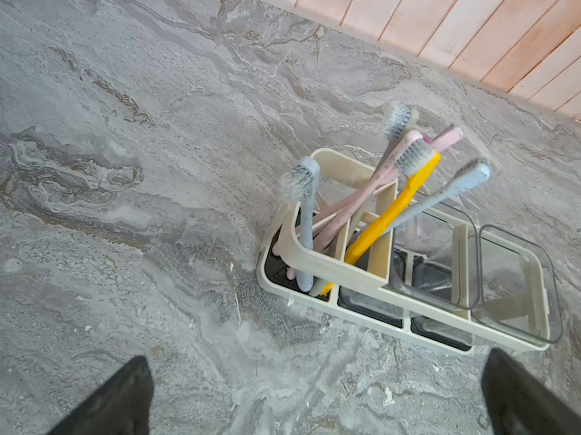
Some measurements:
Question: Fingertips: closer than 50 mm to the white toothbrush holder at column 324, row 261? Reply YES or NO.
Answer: NO.

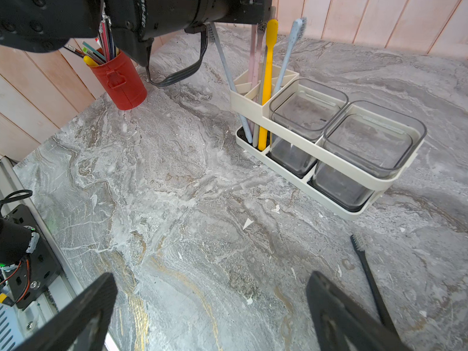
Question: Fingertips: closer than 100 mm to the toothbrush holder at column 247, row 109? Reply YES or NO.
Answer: NO.

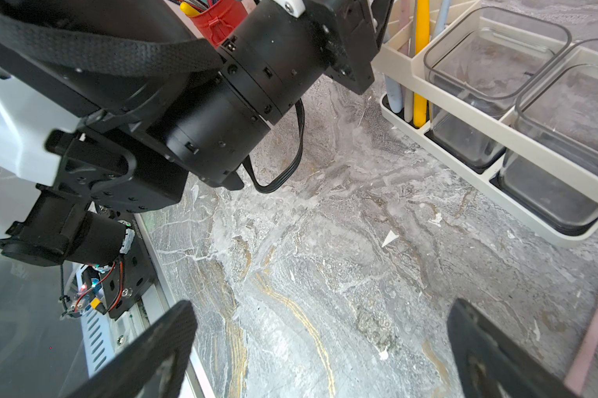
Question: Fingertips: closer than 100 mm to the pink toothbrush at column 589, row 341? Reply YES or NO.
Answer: NO.

